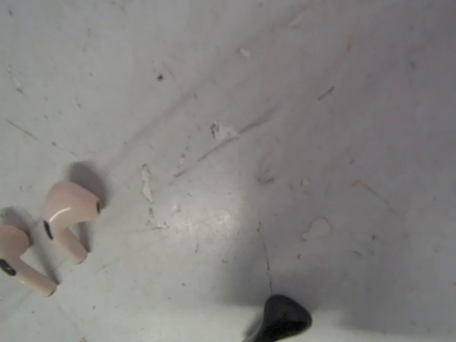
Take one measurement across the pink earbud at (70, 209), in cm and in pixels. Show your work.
Physical size: about 2.2 cm
Edge pixels: (60, 248), (78, 185)
Apparent size = sqrt((78 - 60)^2 + (248 - 185)^2) = 66 px
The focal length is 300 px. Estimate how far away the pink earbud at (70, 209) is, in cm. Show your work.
Depth = focal length * physical size / apparent size = 300 * 2.2 / 66 = 10.0 cm
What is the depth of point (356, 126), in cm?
8.3
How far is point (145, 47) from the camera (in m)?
0.087
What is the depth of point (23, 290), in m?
0.135
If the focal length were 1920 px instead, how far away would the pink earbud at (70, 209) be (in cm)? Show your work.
Depth = focal length * physical size / apparent size = 1920 * 2.2 / 66 = 64.0 cm
